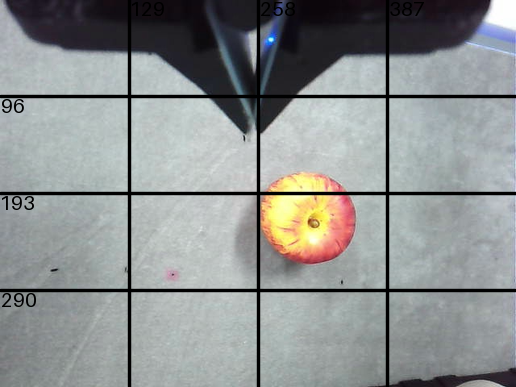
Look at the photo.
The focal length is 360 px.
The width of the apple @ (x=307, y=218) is 7.5 cm.
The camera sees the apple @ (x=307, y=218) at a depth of 28.2 cm.
